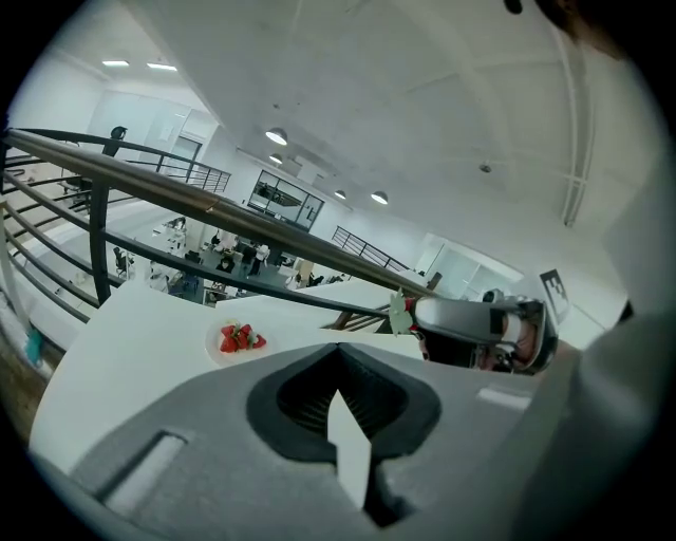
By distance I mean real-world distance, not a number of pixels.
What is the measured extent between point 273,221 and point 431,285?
4.263m

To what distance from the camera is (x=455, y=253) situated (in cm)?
491.5

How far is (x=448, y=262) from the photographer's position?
5025 millimetres

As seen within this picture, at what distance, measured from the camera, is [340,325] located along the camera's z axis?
2.880 meters

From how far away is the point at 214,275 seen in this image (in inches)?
17.14

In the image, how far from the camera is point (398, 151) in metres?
3.465

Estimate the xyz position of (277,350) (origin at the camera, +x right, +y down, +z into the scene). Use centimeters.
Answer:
(-15.2, 20.8, 36.3)

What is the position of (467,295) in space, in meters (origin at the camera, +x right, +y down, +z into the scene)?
(4.316, 0.917, 4.450)

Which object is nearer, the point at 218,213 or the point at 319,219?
the point at 218,213

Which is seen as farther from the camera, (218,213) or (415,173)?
(415,173)

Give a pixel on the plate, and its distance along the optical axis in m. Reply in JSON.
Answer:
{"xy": [233, 358], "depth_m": 0.273}

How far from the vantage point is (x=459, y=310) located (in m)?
0.106

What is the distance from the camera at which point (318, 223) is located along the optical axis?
689.0 centimetres

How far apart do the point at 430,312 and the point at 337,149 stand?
5.865m

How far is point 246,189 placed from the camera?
576.0cm

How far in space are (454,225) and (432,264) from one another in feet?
6.296

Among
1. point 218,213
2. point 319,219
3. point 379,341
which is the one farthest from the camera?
point 319,219

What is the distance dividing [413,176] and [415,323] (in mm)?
5287
